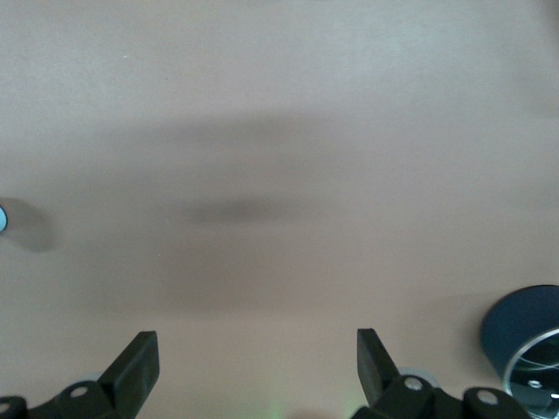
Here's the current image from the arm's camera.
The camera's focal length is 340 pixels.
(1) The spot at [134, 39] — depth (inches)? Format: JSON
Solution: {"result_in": 16}
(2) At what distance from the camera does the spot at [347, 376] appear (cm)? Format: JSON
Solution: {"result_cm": 56}
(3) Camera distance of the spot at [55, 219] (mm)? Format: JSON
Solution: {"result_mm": 508}
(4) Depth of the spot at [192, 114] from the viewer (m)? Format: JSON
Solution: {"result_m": 0.43}
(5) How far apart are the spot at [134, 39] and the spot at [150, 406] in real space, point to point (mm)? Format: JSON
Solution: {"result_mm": 626}
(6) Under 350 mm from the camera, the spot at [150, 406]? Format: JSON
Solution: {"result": false}
